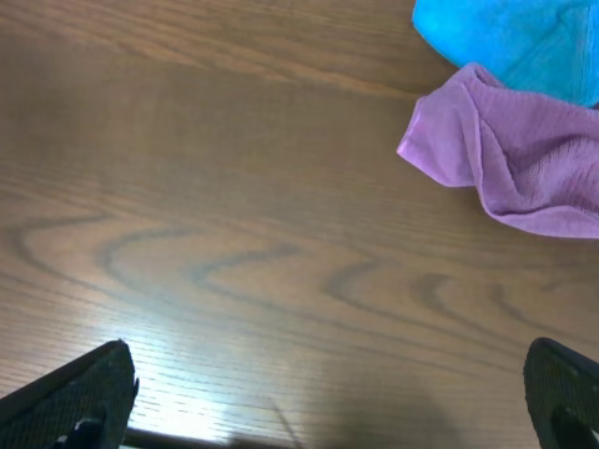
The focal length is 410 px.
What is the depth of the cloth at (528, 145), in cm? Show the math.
Physical span ≈ 12.8 cm
Edges: (502, 222), (545, 96)
Span in the image = √((545 − 502)² + (222 − 96)²) = 133 px
Depth = focal length × physical span ÷ span in the image = 410 × 12.8 ÷ 133 = 39.5 cm
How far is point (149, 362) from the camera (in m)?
0.395
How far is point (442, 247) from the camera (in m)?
0.422
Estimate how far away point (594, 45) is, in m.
0.383
